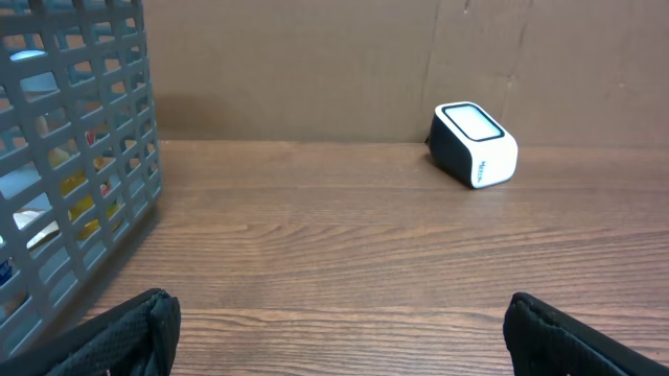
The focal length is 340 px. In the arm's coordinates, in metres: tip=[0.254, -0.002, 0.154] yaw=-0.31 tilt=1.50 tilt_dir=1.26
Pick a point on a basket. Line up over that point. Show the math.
Basket: at (82, 183)
Going straight down, the gripper lands: below the image
Gap right in the image ≈ -0.190 m
Gap up in the image ≈ 0.157 m
Image right, in the arm's axes = (cos(yaw), sin(yaw)) = (cos(-0.31), sin(-0.31)) = (0.952, -0.305)
Image up, in the arm's axes = (-sin(yaw), cos(yaw)) = (0.305, 0.952)
Move = gap right × image right + gap up × image up = -0.190 × (0.952, -0.305) + 0.157 × (0.305, 0.952) = (-0.133, 0.207) m
New position = tip + move = (0.254, -0.002) + (-0.133, 0.207) = (0.121, 0.205) m
Length of the move = √((-0.133)² + 0.207²) = 0.246 m
Lined up to begin with (within 0.02 m)? 0.246 ≥ 0.02, so no
